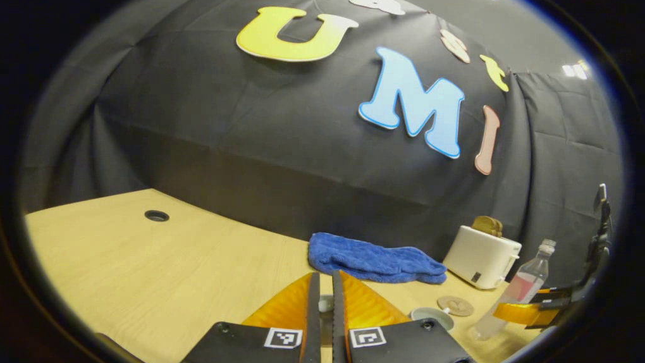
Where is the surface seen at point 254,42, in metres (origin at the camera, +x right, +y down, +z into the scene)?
(-0.189, -0.444, 0.413)

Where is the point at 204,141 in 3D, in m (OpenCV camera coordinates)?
(-0.301, -0.118, 0.445)

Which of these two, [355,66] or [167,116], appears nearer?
[167,116]

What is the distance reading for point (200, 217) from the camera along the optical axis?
16.57 inches

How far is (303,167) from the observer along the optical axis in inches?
19.58

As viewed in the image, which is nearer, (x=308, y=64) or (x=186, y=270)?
(x=186, y=270)

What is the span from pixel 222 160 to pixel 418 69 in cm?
69.9

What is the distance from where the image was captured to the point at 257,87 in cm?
45.6

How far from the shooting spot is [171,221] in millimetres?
328

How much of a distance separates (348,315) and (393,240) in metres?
0.524

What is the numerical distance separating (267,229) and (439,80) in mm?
788

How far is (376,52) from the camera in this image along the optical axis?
20.28 inches

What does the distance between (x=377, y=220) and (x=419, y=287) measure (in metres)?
0.240

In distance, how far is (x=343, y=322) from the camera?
0.234 feet

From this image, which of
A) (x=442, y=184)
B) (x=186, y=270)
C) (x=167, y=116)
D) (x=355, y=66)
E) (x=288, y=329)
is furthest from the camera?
(x=442, y=184)

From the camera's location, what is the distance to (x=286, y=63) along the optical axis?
46.2cm

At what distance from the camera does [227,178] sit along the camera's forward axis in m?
0.473

